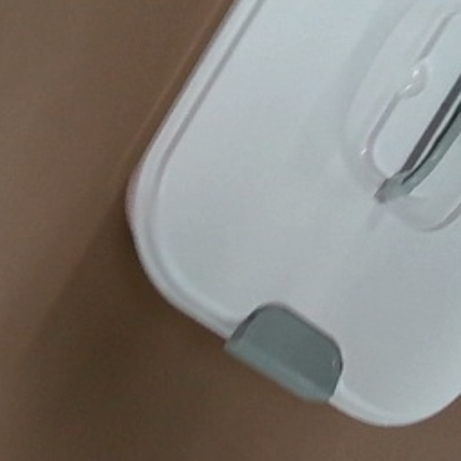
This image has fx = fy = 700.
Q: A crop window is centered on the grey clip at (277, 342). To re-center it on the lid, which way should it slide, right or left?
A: right
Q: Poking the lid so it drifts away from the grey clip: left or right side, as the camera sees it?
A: left
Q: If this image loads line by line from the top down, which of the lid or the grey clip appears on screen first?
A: the lid
